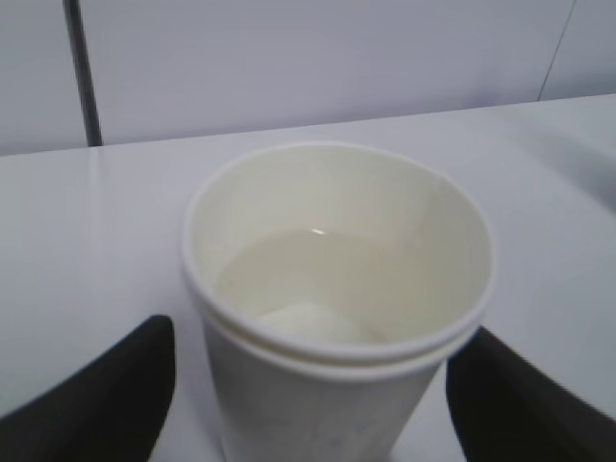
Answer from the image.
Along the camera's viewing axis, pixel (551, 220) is 27.5cm out.
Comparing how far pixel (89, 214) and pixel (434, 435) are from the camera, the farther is pixel (89, 214).
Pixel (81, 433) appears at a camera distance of 6.5cm.
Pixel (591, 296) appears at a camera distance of 22.4cm.
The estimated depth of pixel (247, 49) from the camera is 30.1cm.
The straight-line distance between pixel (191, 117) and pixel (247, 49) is 5.7cm.
